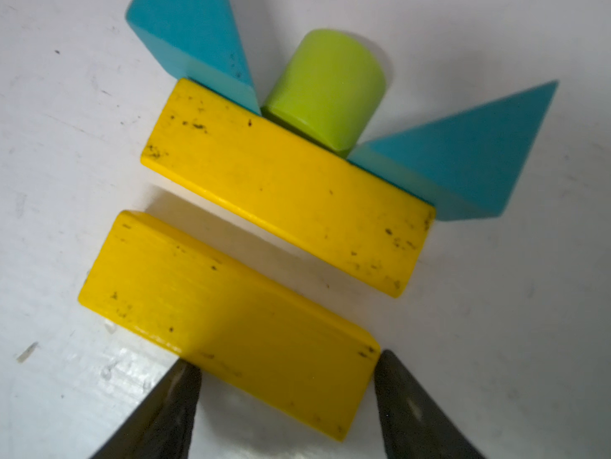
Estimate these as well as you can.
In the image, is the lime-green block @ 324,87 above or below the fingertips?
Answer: The lime-green block @ 324,87 appears above the fingertips in the image.
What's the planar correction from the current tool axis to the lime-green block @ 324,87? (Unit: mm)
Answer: Shift 11 millimeters to the right and 79 millimeters up.
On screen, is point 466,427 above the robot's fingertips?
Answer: No.
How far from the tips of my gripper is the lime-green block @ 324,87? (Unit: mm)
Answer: It measures 86 millimeters.
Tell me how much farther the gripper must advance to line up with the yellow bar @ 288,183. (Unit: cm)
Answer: 1.9 centimeters or so.
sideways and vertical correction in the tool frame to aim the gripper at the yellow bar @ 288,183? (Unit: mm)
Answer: To line the gripper up with the yellow bar @ 288,183 in its own frame, it should move 1 millimeter to the left and 55 millimeters up.
